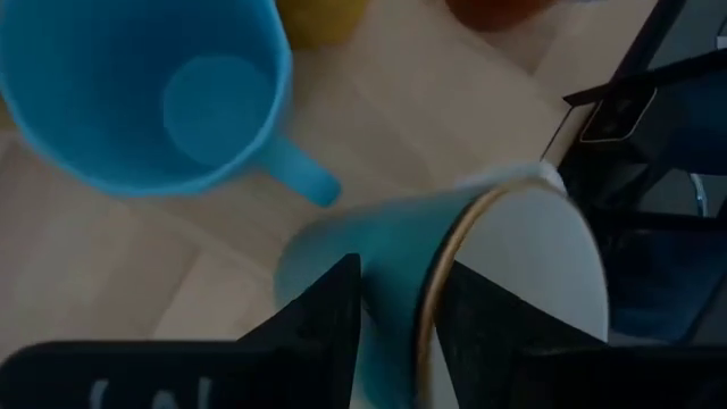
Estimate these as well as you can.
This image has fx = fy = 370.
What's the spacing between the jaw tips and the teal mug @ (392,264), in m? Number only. 0.017
